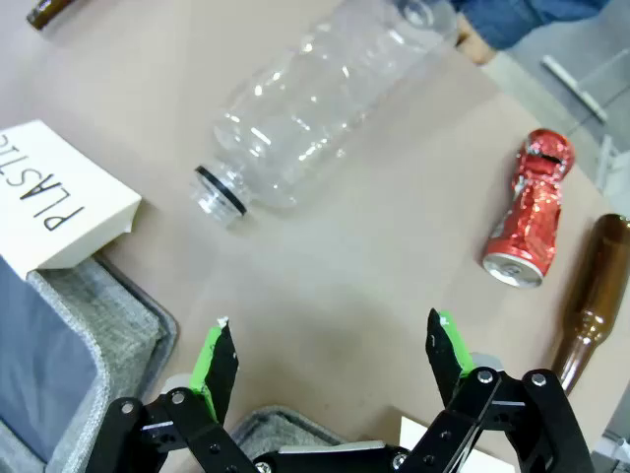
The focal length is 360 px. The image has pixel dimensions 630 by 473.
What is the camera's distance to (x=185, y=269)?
0.247 m

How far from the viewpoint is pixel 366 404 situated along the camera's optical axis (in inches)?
9.09

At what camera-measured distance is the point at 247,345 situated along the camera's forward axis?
23.9 cm

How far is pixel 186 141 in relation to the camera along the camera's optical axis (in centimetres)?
26.1

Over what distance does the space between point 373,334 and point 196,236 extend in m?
0.143

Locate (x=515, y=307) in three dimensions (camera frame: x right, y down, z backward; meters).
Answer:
(0.157, 0.046, -0.240)

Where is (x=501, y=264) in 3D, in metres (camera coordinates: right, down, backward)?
(0.136, 0.012, -0.229)

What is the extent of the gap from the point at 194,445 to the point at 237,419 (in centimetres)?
17.0

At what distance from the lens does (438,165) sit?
25.6 cm

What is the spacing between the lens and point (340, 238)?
0.816 feet

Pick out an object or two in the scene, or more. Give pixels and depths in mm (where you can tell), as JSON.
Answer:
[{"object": "dented red can", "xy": [526, 222]}, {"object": "brown bottle", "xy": [591, 297], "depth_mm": 223}]

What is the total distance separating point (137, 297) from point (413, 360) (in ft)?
0.670

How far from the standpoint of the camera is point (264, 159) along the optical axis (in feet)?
0.845

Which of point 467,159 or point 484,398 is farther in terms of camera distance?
point 467,159

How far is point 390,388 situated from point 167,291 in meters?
0.172

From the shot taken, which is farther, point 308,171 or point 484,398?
point 308,171

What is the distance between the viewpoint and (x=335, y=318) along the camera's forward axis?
241 mm
